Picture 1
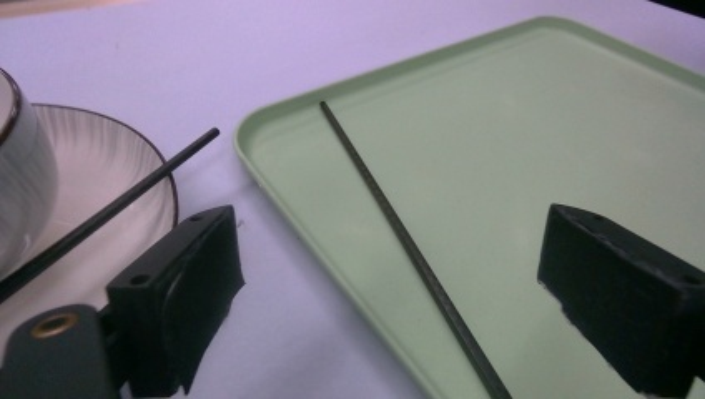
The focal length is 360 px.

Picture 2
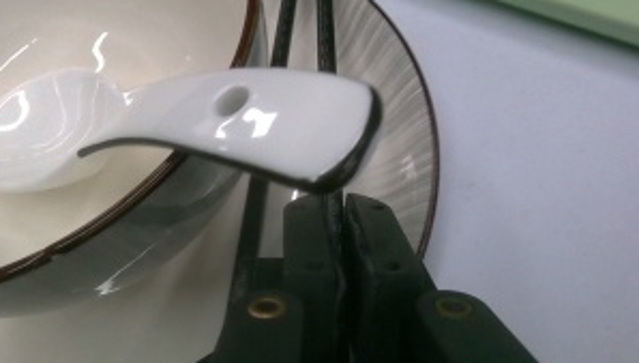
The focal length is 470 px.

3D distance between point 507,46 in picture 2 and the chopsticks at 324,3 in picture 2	7.4cm
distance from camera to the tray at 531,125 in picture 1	25.8cm
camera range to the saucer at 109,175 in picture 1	17.8cm
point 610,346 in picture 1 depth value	7.3cm
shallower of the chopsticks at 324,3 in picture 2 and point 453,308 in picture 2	Point 453,308 in picture 2
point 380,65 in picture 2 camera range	14.5cm
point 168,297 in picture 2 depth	13.3cm
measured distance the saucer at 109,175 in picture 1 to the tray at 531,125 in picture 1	26.5cm
